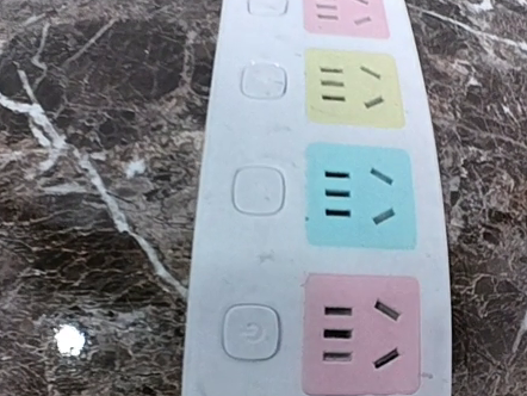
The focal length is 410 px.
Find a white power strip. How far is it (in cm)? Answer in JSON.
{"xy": [316, 366], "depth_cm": 10.6}
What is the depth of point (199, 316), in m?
0.112
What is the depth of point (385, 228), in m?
0.117
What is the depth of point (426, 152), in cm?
12.4
